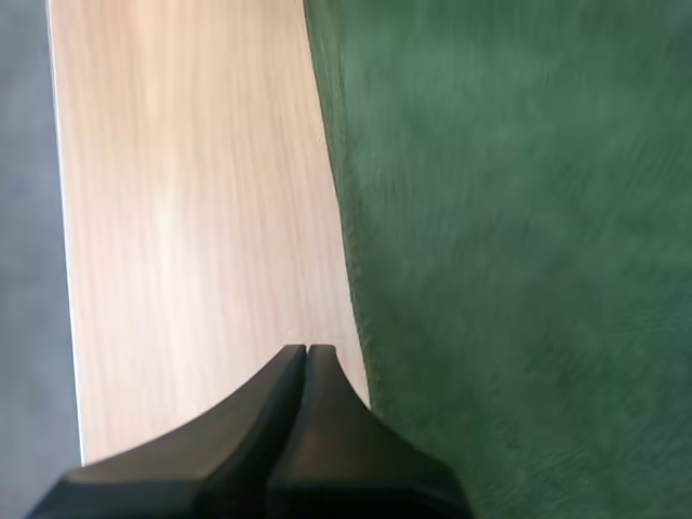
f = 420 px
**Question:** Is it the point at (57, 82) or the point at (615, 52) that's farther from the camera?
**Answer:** the point at (57, 82)

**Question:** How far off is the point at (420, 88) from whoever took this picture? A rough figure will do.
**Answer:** 16 centimetres

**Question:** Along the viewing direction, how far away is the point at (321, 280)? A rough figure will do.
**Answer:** 17 centimetres

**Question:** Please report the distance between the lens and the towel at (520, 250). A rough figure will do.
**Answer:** 15 centimetres

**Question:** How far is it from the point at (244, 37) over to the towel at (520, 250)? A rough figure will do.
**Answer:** 15 centimetres

